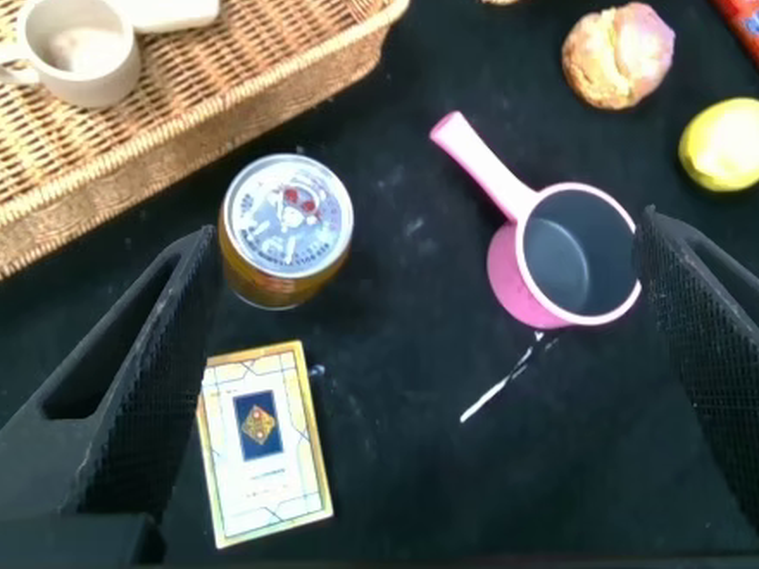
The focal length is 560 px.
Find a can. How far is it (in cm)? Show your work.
Location: (287, 214)
Edges: (219, 218), (347, 245)
Size in the image = √((347 − 219)² + (245 − 218)²) = 131 px
Real size ≈ 6.0 cm
Distance = focal length × real size / size in the image = 560 × 6.0 / 131 = 25.6 cm
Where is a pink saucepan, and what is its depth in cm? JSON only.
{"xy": [563, 281], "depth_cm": 38.2}
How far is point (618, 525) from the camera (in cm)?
35.4
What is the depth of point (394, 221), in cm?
36.3
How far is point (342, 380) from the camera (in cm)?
33.1
